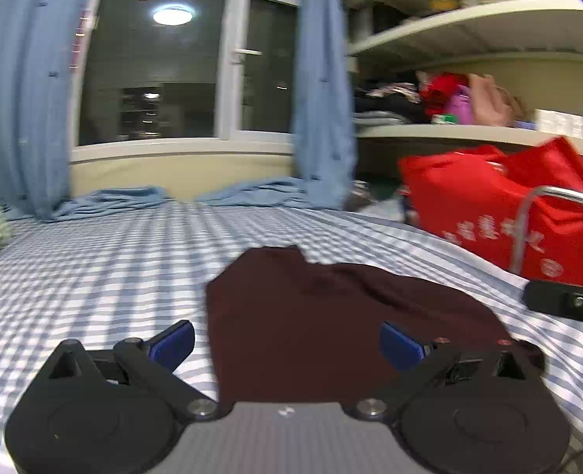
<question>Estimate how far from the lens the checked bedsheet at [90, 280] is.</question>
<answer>Around 44.3 centimeters</answer>
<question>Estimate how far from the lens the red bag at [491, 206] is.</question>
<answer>Around 52.4 centimeters</answer>
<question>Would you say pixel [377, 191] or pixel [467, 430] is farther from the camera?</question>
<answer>Pixel [377, 191]</answer>
